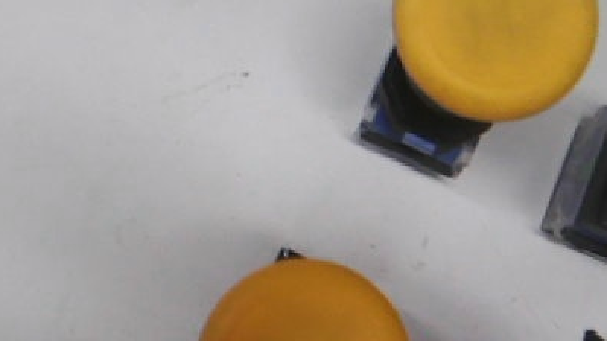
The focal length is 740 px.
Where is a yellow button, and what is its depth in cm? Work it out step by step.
Location: (495, 8)
Edges: (394, 17), (597, 17)
Size in pixels = 597 - 394 = 203 px
Real size ~ 3.7 cm
Depth = focal length * real size / size in pixels = 740 * 3.7 / 203 = 13.5 cm
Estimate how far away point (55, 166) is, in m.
0.203
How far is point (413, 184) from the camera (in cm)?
20.9
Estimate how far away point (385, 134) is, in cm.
18.9
